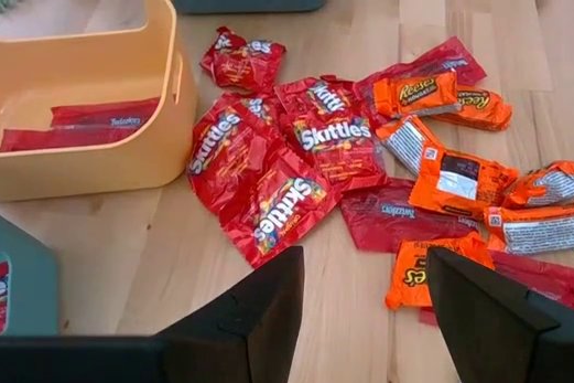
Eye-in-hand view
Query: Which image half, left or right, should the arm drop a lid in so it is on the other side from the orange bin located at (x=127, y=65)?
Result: Right.
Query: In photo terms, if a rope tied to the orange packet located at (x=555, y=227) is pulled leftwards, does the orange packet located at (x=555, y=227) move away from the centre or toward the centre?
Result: Toward the centre.
